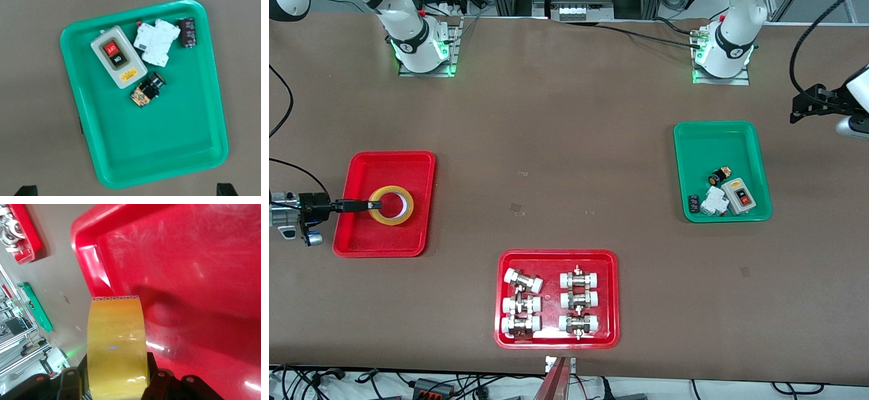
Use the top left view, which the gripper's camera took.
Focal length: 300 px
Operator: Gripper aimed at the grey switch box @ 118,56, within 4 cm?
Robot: No.
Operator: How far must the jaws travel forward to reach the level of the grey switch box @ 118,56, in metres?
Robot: Approx. 0.355 m.
